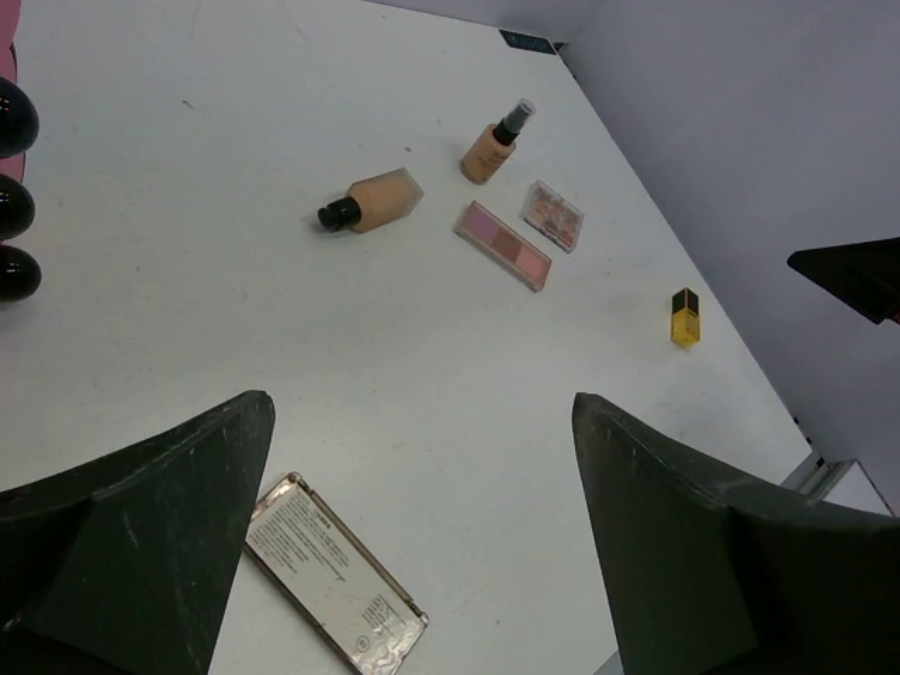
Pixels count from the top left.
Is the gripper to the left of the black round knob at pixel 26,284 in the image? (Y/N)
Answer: N.
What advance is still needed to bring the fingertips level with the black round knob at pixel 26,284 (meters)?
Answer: About 0.126 meters.
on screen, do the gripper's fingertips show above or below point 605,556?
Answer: Above.
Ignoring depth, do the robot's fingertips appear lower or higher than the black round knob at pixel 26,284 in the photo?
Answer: Lower.
